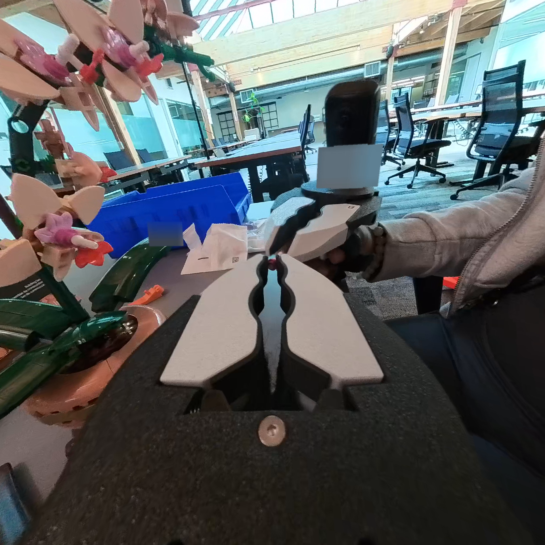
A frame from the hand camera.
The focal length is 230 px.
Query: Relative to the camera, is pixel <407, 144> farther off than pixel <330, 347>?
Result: yes
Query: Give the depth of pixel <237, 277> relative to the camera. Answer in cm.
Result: approximately 10.6 cm
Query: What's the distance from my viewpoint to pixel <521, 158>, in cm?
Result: approximately 189.3 cm
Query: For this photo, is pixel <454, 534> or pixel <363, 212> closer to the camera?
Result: pixel <454, 534>
